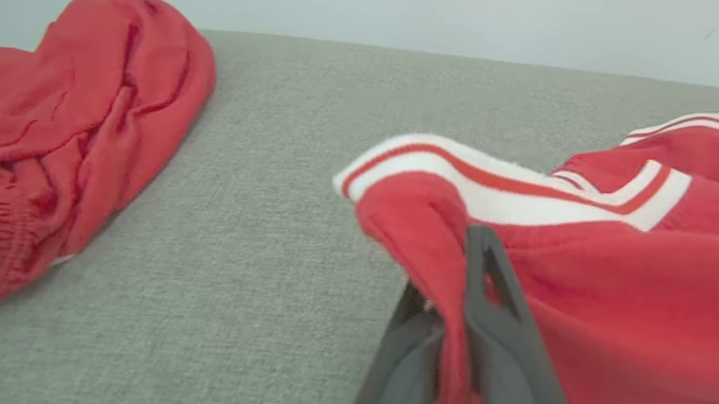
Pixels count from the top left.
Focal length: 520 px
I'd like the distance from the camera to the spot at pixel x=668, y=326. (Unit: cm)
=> It's roughly 12.4 cm from the lens.
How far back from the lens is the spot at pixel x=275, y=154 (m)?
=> Somewhere near 0.275 m.
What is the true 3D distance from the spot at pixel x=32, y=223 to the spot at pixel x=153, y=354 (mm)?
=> approx 66 mm
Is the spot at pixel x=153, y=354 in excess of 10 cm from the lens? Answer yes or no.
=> yes
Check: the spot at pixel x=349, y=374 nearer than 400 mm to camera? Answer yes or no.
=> yes
